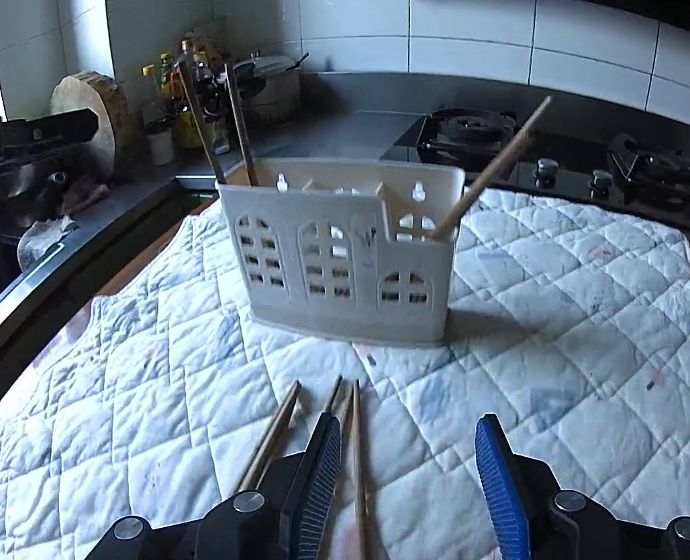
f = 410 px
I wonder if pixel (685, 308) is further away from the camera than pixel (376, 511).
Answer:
yes
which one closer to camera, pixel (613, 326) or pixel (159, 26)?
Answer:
pixel (613, 326)
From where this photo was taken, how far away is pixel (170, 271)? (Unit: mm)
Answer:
499 mm
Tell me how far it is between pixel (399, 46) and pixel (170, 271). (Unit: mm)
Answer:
890 mm
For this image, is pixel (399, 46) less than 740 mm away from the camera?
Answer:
no
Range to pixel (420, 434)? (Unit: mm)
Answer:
284 mm
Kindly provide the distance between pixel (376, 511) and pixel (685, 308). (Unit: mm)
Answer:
400 mm
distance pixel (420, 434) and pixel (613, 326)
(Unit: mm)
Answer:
231 mm
